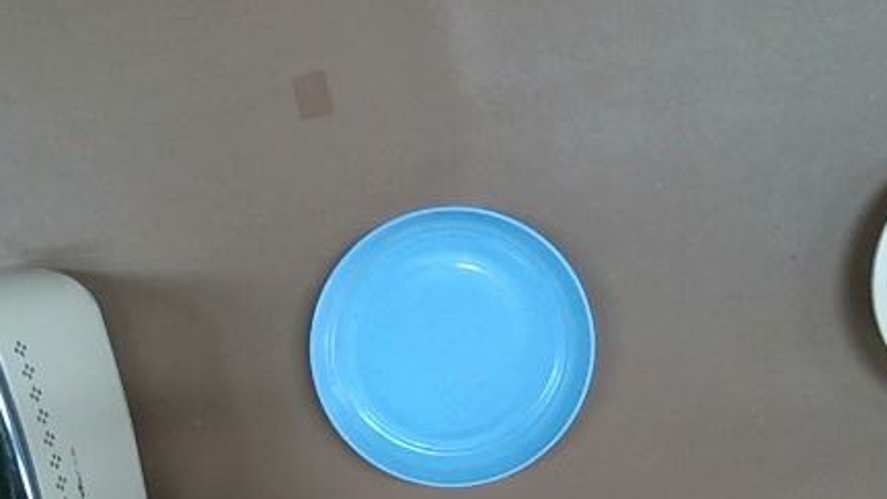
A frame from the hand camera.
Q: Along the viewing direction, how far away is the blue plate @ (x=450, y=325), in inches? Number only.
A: 22.5
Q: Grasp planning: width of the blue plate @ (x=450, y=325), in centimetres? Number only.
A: 20.0
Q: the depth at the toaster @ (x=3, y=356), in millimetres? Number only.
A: 420
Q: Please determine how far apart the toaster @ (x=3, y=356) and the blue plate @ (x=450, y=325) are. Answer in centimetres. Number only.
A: 29.6
